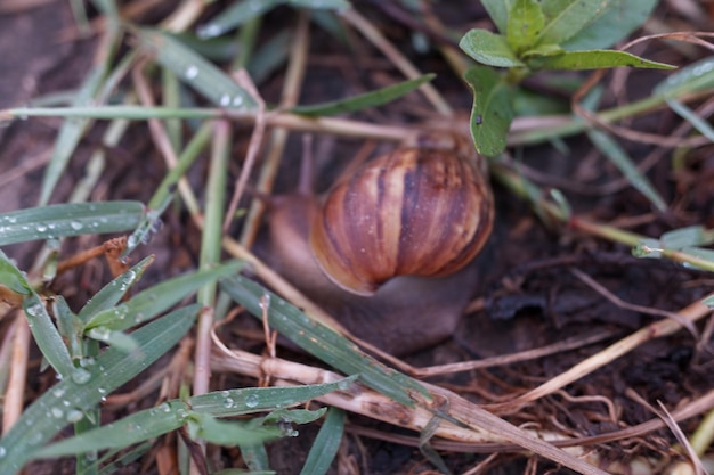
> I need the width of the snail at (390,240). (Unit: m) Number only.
0.036
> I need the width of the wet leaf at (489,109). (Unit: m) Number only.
0.008
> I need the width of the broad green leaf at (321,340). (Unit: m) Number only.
0.006
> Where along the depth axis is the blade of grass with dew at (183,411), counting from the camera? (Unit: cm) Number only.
16.3
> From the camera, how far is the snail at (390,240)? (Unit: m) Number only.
0.177
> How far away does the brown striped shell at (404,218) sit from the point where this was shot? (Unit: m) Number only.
0.177
